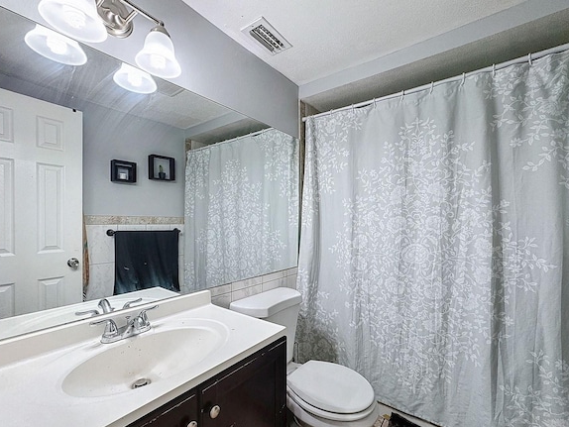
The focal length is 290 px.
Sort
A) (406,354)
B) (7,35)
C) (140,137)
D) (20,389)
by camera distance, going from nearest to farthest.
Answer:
(20,389), (7,35), (140,137), (406,354)

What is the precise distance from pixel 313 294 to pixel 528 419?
1.25 m

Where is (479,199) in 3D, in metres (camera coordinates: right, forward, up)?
(0.99, 1.46, 0.07)

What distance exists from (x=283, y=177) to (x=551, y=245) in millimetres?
1487

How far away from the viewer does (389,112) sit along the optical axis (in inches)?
69.9

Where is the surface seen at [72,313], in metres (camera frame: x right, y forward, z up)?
(-0.77, 1.04, -0.36)

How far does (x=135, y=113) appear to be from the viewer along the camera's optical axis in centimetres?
125

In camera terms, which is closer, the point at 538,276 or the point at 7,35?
the point at 7,35

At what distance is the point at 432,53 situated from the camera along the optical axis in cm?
157

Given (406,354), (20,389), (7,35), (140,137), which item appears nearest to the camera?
(20,389)

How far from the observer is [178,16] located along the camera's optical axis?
133 cm

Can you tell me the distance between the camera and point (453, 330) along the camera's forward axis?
1.53 m

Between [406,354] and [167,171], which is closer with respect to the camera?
[167,171]

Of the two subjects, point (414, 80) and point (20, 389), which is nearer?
point (20, 389)

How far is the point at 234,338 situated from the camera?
103 centimetres

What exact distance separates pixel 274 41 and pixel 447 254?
1504mm

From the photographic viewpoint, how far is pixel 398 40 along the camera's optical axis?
159 cm

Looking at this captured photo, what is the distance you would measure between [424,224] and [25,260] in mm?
1796

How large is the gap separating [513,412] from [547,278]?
680mm

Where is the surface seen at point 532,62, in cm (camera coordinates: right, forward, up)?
(118, 138, 71)

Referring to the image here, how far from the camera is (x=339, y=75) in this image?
1895 millimetres

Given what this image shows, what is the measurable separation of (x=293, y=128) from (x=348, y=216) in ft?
2.43

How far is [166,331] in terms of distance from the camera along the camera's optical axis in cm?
109
